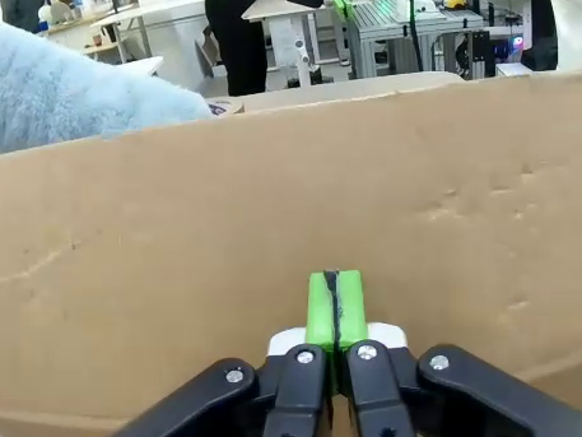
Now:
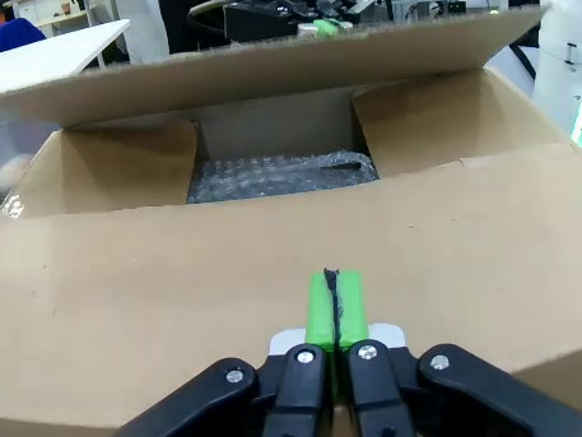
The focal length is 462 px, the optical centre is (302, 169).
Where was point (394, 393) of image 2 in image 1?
on the gripper
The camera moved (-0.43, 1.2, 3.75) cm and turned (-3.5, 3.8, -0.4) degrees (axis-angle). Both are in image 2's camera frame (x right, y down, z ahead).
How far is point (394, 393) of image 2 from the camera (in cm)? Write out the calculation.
Same point in image 1: it moves with the camera, so can't triangulate
Depth by eye ~ 8.7 cm
